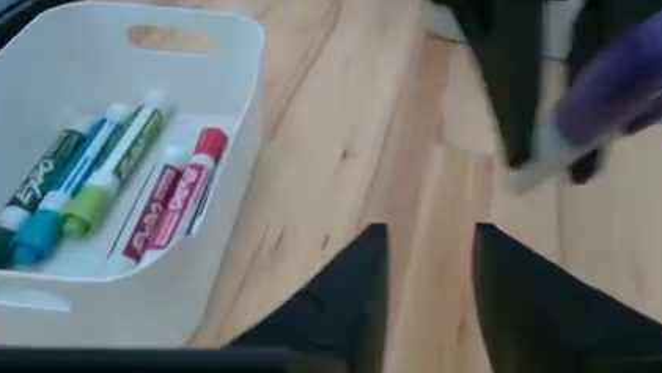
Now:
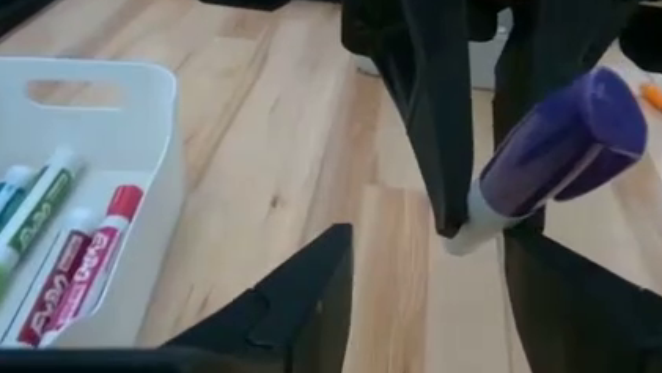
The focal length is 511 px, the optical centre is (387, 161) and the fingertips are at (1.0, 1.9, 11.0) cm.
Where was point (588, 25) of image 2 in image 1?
out of view
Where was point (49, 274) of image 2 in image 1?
[147, 201]
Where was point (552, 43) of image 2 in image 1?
out of view
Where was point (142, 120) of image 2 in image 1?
[229, 68]
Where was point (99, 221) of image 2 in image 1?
[189, 158]
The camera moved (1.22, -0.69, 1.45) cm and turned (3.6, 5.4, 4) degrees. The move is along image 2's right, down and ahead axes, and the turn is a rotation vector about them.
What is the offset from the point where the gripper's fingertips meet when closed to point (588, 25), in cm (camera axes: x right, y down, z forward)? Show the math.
In image 1: out of view, so can't triangulate
Estimated depth ≈ 13.0 cm
Right of the camera = (x - centre x) × depth / focal length = (588 - 387) × 13.0 / 511 = 5.1 cm
Down from the camera = (y - centre y) × depth / focal length = (25 - 161) × 13.0 / 511 = -3.5 cm
Offset = (right, down, depth) - fingertips = (5.1, -3.5, 13.0) - (1.0, 1.9, 11.0) = (4.1, -5.4, 2.0) cm
Would the fingertips close on that exact spot? no
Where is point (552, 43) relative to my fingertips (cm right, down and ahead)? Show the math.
In image 1: out of view, so can't triangulate
Estimated depth ≈ 12.9 cm
Right of the camera = (x - centre x) × depth / focal length = (552 - 387) × 12.9 / 511 = 4.2 cm
Down from the camera = (y - centre y) × depth / focal length = (43 - 161) × 12.9 / 511 = -3.0 cm
Offset = (right, down, depth) - fingertips = (4.2, -3.0, 12.9) - (1.0, 1.9, 11.0) = (3.2, -4.9, 1.9) cm
Would the fingertips close on that exact spot? no
